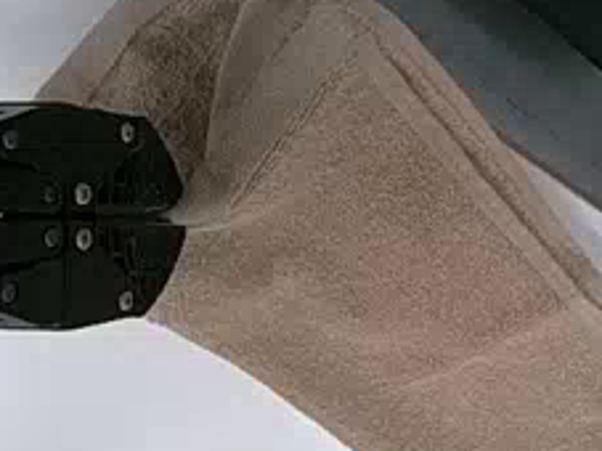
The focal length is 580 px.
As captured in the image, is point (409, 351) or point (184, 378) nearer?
point (409, 351)

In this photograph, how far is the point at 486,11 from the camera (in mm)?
961

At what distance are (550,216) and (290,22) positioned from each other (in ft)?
0.482

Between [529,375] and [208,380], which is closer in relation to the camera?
[529,375]

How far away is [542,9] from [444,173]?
50.7cm

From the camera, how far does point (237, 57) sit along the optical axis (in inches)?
9.28

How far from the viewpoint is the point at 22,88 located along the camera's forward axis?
268mm

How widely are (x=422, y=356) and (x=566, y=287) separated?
0.279 ft

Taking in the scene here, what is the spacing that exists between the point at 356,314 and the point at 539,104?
2.953 ft

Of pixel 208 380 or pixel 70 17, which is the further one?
pixel 208 380

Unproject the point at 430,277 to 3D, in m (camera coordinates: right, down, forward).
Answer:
(0.064, 0.025, 0.276)

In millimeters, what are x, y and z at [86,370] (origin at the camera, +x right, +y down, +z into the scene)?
(-127, 87, 367)

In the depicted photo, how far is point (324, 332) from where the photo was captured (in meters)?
0.302

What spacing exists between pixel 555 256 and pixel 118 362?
25.8 cm

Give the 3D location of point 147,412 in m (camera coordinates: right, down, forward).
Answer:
(-0.096, 0.119, 0.385)

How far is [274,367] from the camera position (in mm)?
319

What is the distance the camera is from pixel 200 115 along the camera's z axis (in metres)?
0.253

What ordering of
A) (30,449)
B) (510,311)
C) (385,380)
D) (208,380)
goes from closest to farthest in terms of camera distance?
(510,311) → (385,380) → (208,380) → (30,449)

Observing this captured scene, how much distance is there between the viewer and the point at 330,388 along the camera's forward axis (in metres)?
0.329

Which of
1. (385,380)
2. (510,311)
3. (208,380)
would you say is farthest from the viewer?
(208,380)

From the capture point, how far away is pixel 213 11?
233 millimetres

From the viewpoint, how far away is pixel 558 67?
99.7 cm

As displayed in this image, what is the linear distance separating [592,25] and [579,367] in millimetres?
505
